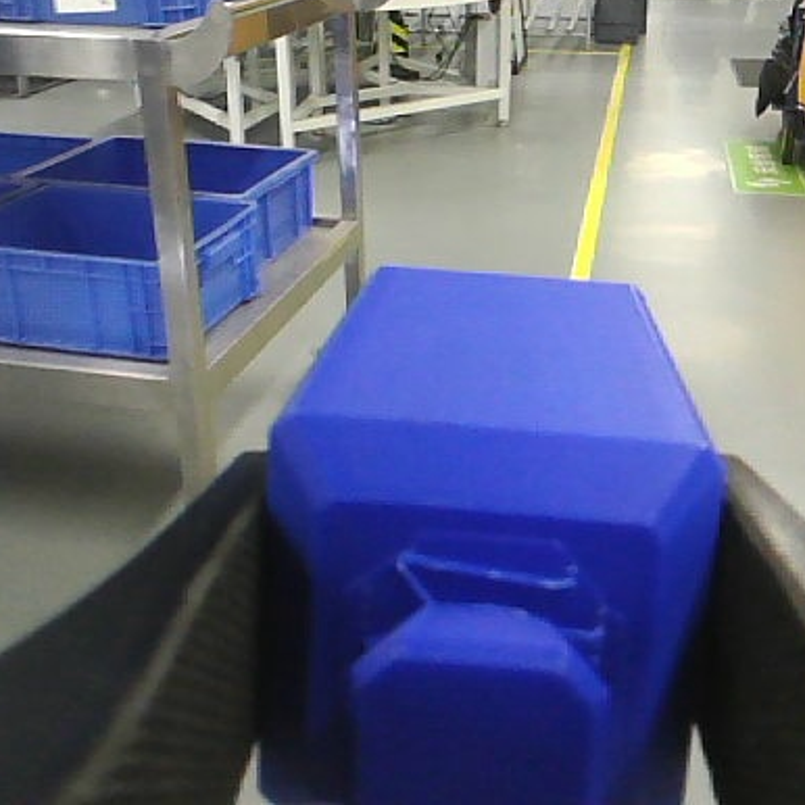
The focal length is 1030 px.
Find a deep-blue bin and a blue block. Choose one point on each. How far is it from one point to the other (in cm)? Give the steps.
Deep-blue bin: pixel (57, 267), depth ≈ 157.5 cm
Blue block: pixel (491, 441), depth ≈ 10.4 cm
Gap across the image ≈ 66.2 cm
Depth gap = 157.5 - 10.4 = 147.1 cm
Straight-line distance = √(gap across the image² + depth gap²) = √(66.2² + 147.1²) = 161.3 cm
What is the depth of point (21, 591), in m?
1.673
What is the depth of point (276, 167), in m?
2.030
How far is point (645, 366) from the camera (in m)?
0.116
